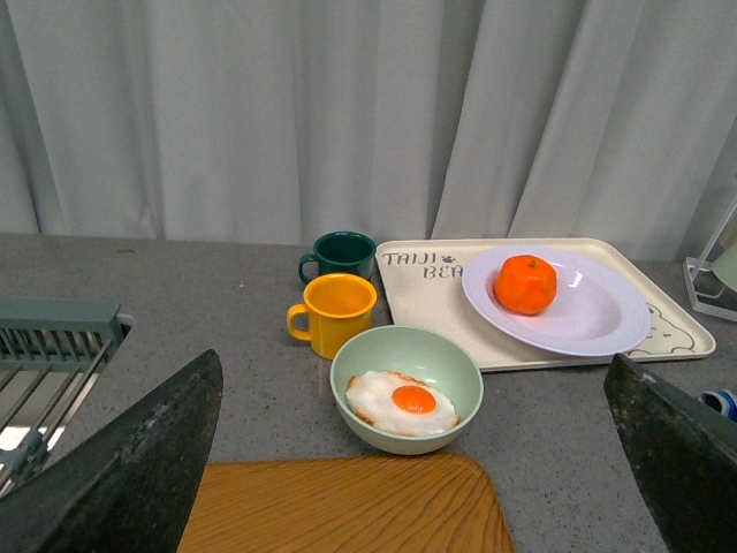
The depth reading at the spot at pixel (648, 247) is 70.7 cm.
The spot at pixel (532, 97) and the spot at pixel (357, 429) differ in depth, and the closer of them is the spot at pixel (357, 429).
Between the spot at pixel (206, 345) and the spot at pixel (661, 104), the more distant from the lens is the spot at pixel (661, 104).
